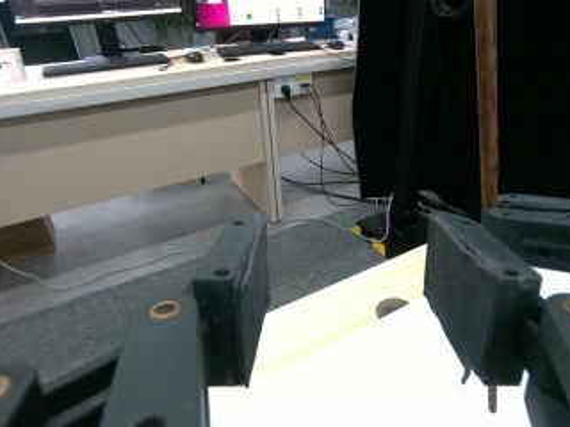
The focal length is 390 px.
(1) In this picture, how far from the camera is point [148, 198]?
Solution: 222.4 centimetres
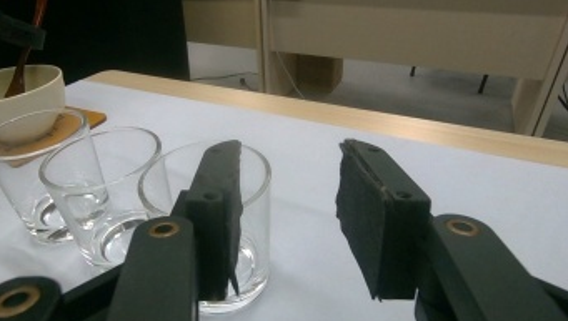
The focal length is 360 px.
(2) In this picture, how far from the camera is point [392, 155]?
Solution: 36.8 centimetres
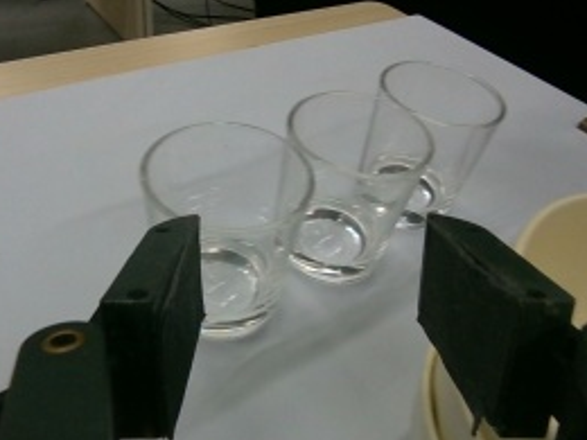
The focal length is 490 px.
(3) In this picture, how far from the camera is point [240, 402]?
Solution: 22.5 centimetres
